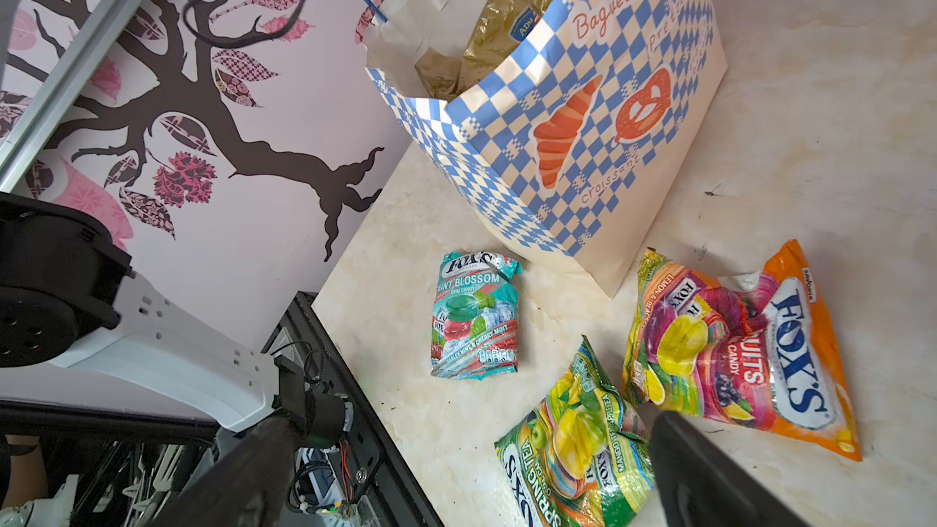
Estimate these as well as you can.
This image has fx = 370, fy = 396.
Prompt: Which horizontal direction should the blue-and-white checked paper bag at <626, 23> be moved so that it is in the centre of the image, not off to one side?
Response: left

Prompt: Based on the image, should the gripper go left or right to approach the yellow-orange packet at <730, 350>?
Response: right

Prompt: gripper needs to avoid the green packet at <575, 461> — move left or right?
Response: left

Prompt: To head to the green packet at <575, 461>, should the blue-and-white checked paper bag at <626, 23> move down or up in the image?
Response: down

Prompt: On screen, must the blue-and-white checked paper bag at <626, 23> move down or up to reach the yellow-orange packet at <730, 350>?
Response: down

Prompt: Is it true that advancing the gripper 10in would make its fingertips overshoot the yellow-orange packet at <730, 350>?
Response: yes

